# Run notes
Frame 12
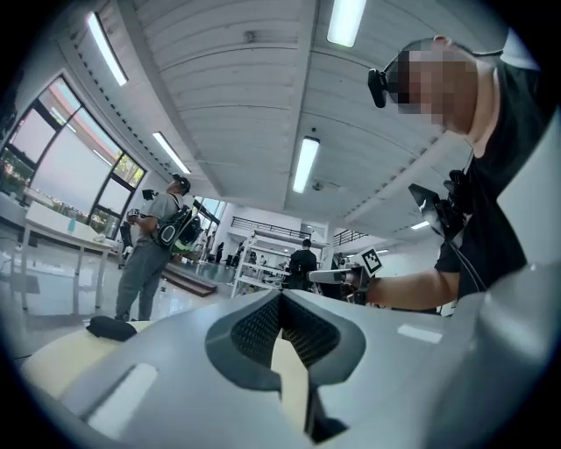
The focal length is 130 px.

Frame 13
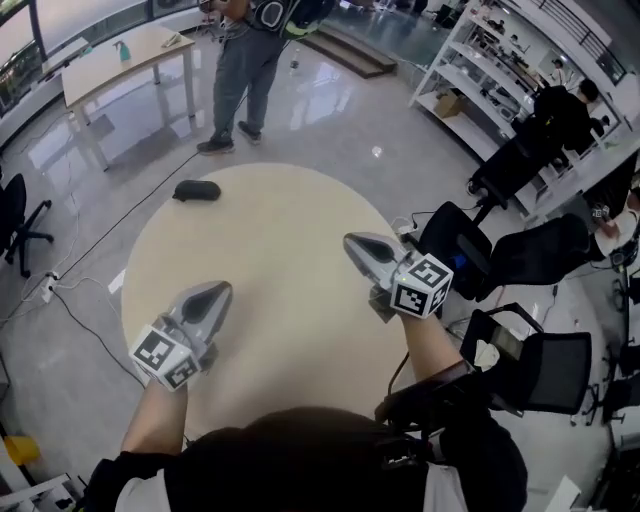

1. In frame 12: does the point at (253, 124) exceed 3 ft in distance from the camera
yes
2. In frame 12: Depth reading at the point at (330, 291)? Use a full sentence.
The camera sees the point at (330, 291) at a depth of 1 ft.
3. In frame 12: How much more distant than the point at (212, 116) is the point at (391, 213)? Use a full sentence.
With the point at (212, 116) set to zero depth, the point at (391, 213) sits at 4 ft.
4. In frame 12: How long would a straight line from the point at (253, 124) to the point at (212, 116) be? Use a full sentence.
distance from the point at (253, 124) to the point at (212, 116) is roughly 2 ft
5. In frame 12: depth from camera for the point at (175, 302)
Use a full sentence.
The point at (175, 302) lies at roughly 6 ft from the camera.
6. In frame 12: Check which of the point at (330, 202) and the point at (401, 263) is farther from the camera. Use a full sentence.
Ranking the point at (330, 202) and the point at (401, 263) by depth, the farther comes out as the point at (401, 263).
